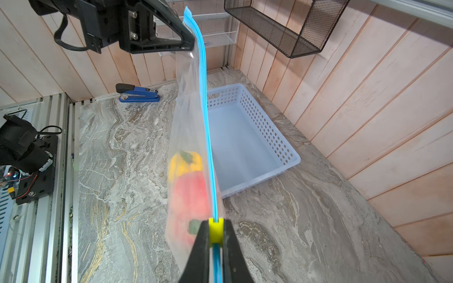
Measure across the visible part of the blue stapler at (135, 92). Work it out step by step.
Physical span ≈ 14.4 cm
Edge pixels: (118, 92), (157, 92)
Span in pixels = 157 - 118 = 39 px
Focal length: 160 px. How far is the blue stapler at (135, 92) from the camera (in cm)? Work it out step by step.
Distance = focal length × physical span / span in pixels = 160 × 14.4 / 39 = 59.1 cm
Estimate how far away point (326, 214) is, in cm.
41.8
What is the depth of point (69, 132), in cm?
52.6
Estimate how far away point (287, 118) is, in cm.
63.3
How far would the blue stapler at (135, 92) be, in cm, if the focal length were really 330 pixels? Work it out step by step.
Distance = focal length × physical span / span in pixels = 330 × 14.4 / 39 = 121.8 cm
